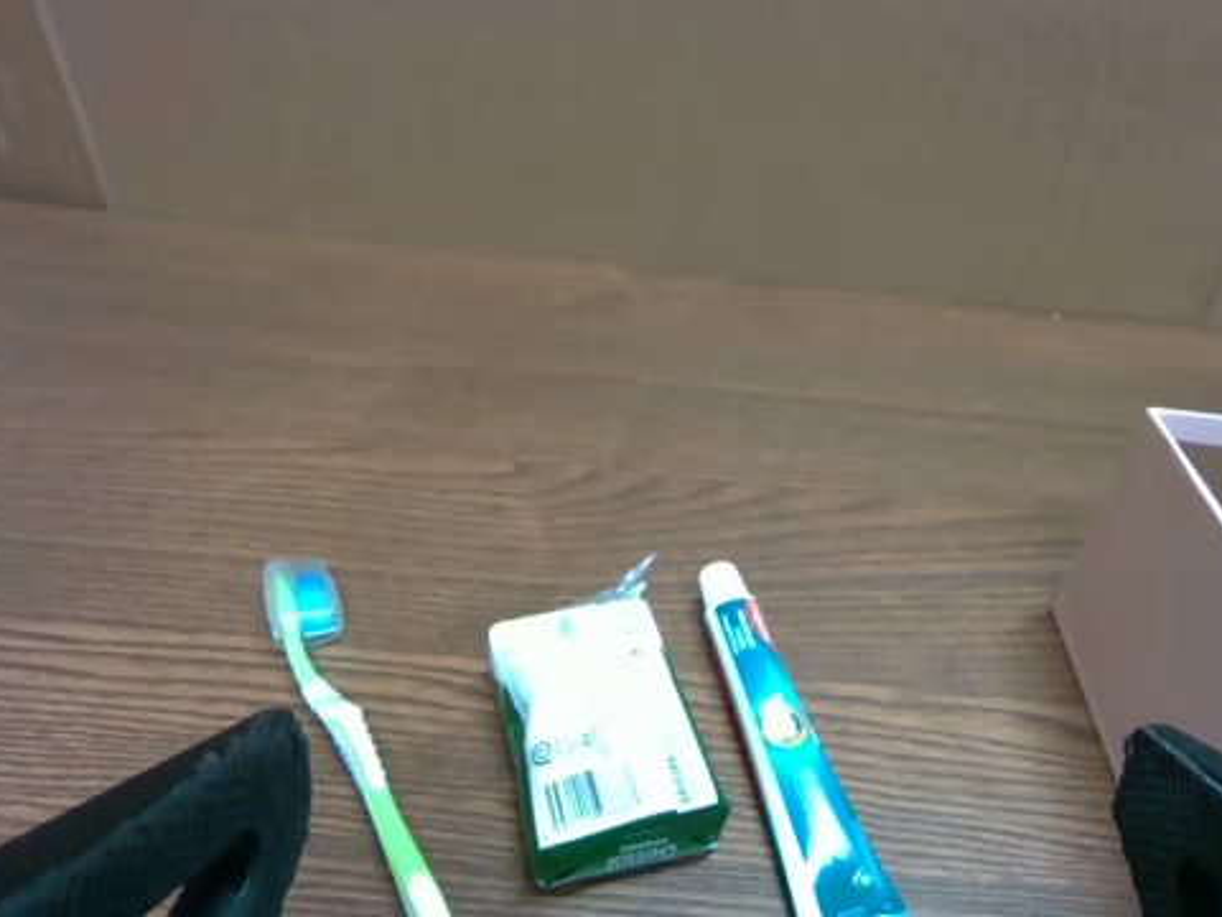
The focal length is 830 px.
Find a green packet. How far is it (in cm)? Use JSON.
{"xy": [625, 811], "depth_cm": 22.8}
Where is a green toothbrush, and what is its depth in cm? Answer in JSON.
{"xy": [301, 597], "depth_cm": 30.0}
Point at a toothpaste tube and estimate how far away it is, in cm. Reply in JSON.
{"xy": [846, 877], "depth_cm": 23.6}
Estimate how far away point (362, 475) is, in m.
0.377
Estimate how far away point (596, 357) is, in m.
0.490
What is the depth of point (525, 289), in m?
0.553
